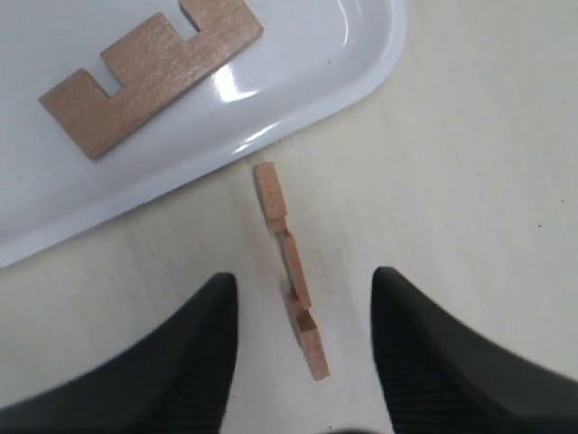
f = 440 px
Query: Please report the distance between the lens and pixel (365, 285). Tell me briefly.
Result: Close to 6.9 in.
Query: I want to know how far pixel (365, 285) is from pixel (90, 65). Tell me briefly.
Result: That's roughly 5.0 in.
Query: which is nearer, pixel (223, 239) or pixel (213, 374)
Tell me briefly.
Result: Pixel (213, 374) is nearer the lens.
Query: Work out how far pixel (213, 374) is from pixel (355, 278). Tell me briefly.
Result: I'd say 3.6 in.
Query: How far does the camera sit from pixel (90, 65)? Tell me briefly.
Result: It's about 6.0 in away.
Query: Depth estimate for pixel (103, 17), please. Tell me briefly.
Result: Roughly 6.0 in.
